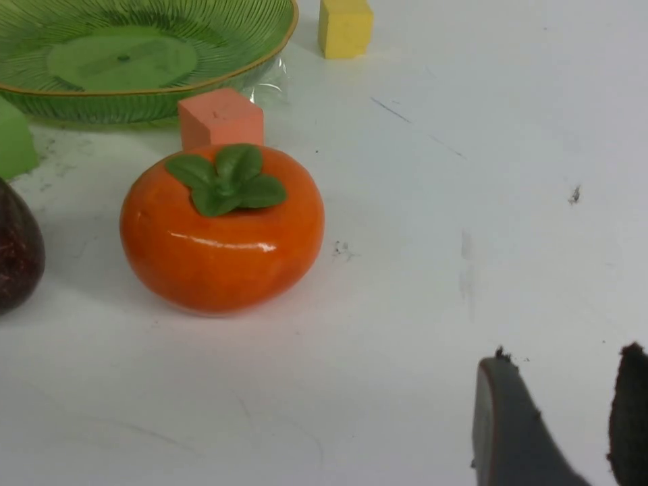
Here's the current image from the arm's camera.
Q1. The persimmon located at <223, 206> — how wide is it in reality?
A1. Roughly 8.5 cm.

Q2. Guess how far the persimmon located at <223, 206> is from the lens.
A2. 24.8 cm, roughly.

